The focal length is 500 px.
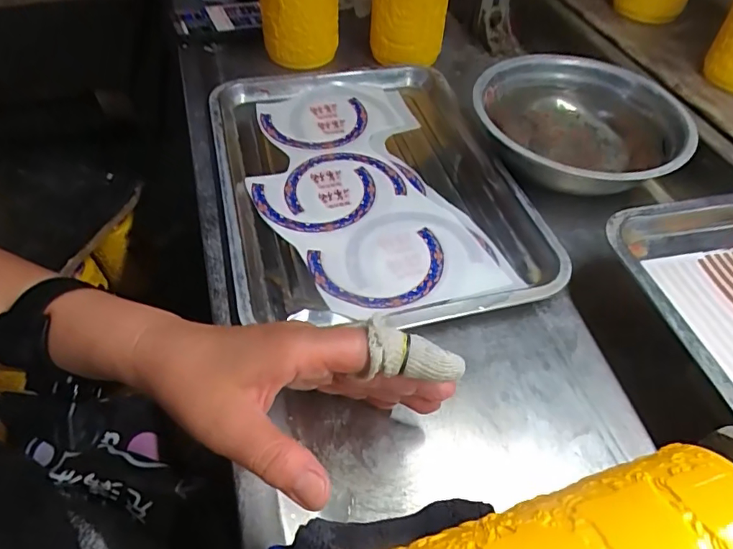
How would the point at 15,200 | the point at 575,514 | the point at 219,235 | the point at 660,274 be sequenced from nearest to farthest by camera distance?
1. the point at 575,514
2. the point at 660,274
3. the point at 219,235
4. the point at 15,200

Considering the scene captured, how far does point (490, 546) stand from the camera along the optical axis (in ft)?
0.58

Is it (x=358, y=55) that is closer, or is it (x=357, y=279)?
(x=357, y=279)

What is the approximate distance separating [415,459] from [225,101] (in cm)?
39.6

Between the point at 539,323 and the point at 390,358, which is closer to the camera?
the point at 390,358

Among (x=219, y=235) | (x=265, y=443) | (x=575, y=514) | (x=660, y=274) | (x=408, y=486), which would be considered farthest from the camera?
(x=219, y=235)

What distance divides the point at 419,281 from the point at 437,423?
0.12 m

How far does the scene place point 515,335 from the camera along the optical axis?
1.235ft

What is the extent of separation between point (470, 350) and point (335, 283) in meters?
0.12

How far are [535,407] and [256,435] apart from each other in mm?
203

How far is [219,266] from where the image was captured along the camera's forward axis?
1.287ft

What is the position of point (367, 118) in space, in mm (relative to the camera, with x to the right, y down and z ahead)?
(1, -164, 526)

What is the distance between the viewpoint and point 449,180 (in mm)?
505

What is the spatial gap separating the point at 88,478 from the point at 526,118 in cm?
51.5

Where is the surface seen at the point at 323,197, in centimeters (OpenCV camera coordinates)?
(-3.9, -7.0, 45.6)

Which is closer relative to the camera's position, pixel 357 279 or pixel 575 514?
pixel 575 514

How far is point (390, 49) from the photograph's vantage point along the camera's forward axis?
597 mm

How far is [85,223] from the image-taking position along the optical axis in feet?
2.25

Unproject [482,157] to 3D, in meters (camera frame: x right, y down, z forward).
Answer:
(0.111, -0.112, 0.482)

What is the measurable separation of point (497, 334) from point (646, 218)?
14.7 centimetres

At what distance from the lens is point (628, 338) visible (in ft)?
1.38

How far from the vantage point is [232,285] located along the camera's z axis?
37.5 centimetres

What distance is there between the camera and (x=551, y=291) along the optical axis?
1.248 feet
